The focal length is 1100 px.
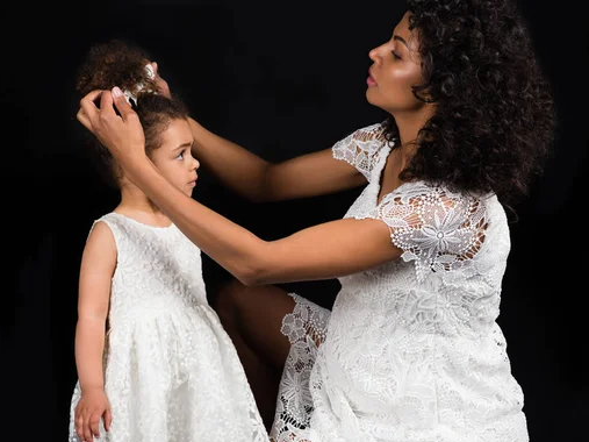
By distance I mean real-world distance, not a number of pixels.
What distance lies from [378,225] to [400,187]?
13cm

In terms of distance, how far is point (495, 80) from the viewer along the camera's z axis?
237 centimetres

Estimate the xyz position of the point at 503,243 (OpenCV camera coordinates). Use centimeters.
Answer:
(47, 5, 249)

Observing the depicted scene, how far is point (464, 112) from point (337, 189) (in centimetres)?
67

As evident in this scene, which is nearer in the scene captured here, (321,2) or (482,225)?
(482,225)

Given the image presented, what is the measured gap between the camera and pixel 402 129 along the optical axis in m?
2.53

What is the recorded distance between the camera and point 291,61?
10.3ft

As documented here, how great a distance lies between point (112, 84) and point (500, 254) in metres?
0.95

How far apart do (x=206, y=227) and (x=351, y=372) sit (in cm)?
53

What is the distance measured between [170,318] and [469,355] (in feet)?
2.24

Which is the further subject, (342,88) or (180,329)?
(342,88)

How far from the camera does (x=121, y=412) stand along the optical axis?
2.31 metres

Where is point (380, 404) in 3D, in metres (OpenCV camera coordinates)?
(0.19, 0.41, 2.49)

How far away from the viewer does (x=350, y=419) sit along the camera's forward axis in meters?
2.47

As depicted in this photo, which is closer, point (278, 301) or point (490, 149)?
point (490, 149)

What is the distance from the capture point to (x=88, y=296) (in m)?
2.33

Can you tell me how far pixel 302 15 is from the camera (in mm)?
3136

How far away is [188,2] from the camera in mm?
3041

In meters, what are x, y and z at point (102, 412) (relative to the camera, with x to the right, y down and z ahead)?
(-0.39, 0.39, 2.26)

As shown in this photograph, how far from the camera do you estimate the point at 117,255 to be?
240 cm

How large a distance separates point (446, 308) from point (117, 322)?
28.8 inches
